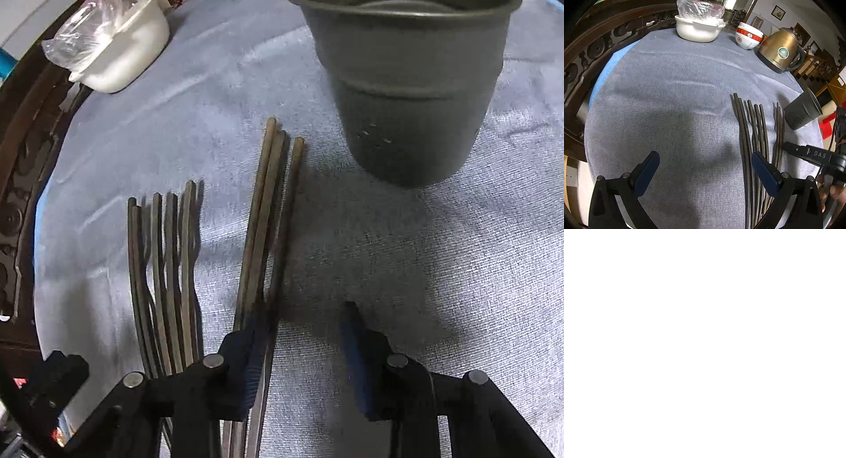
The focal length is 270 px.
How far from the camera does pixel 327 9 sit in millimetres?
50

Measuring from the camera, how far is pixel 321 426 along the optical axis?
0.11 metres

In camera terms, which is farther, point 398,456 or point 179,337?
point 179,337

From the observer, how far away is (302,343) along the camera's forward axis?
4.92 inches

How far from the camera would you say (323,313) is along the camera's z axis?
12.6 cm

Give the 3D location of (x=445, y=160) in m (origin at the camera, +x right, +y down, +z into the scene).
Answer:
(0.071, -0.031, 0.102)

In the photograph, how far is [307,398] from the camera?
0.12m

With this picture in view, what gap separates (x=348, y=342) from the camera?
0.10 metres

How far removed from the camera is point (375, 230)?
0.13 metres

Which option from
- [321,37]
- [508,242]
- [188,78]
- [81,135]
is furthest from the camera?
[81,135]

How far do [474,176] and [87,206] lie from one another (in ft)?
1.14

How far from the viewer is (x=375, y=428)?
9.8 cm

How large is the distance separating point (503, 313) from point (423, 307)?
0.04m

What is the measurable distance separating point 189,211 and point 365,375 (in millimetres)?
146

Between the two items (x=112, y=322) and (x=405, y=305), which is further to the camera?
(x=112, y=322)

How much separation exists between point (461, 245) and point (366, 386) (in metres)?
0.08

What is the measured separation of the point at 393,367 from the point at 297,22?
0.941ft

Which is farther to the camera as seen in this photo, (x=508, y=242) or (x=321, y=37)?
(x=508, y=242)

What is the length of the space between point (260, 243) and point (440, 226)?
0.09 meters

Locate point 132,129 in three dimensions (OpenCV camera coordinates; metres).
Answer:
(-0.170, -0.112, 0.258)

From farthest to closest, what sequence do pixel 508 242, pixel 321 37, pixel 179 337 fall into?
pixel 179 337 > pixel 508 242 > pixel 321 37

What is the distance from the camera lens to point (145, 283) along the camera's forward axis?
17.6 centimetres

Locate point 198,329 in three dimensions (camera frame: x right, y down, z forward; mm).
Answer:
(-50, 59, 149)
